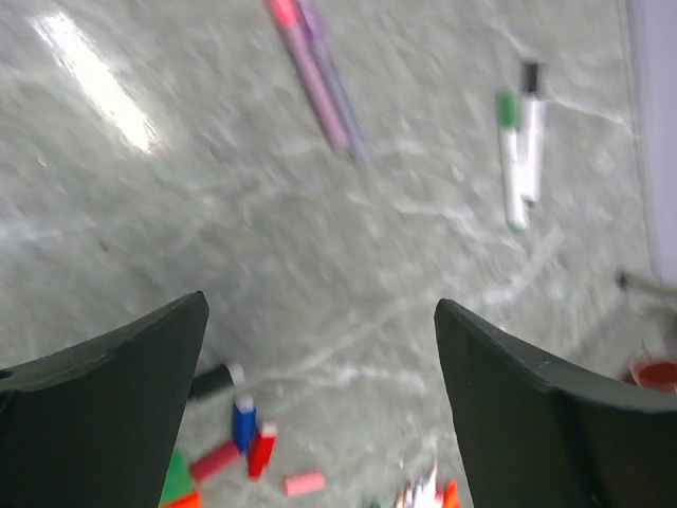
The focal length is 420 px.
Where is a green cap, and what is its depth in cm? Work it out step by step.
Location: (509, 105)
Endpoints: (508, 91), (508, 126)
Size in the image = 126 - 91 = 35 px
Real size ≈ 2.9 cm
Depth = focal length * real size / size in the image = 420 * 2.9 / 35 = 34.8 cm
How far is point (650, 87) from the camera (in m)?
0.47
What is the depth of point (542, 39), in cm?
35.6
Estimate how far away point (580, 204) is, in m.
0.44
